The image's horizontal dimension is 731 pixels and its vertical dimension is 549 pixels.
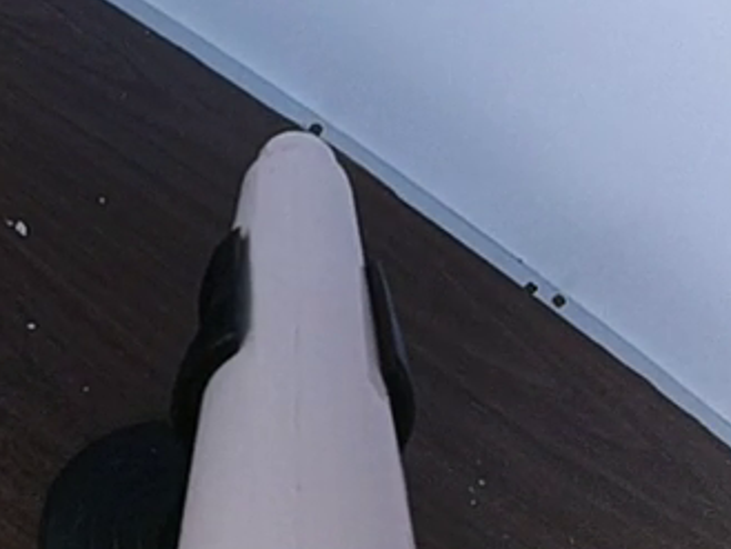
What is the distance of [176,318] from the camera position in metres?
0.37

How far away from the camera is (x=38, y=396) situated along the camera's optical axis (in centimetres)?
31.7

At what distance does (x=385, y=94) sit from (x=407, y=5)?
6.6 cm

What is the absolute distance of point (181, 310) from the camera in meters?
0.37

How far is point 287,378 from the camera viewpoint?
0.376 feet

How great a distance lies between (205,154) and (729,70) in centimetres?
30.5

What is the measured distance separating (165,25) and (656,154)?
1.074 feet

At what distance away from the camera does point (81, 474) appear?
0.969ft

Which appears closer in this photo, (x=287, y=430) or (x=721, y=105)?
(x=287, y=430)

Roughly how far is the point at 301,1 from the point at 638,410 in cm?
35.0

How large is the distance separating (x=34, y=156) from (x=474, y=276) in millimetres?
276

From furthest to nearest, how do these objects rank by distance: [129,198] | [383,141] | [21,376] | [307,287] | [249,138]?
1. [383,141]
2. [249,138]
3. [129,198]
4. [21,376]
5. [307,287]

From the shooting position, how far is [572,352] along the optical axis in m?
0.49

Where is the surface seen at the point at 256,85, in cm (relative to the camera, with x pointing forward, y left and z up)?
(48.5, 7.1, 12.5)

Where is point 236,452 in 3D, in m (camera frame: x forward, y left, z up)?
(0.103, 0.018, -0.025)

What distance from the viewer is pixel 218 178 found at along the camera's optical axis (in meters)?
0.43

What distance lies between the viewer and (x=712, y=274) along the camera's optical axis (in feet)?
1.52

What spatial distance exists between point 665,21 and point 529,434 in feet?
0.81

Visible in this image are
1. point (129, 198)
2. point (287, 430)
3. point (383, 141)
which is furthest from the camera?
point (383, 141)

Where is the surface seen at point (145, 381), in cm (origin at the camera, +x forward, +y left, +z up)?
(34.5, 10.4, -5.1)

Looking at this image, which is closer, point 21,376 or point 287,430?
point 287,430

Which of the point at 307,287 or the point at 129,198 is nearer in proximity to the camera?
the point at 307,287

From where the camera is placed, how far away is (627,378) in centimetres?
49.9
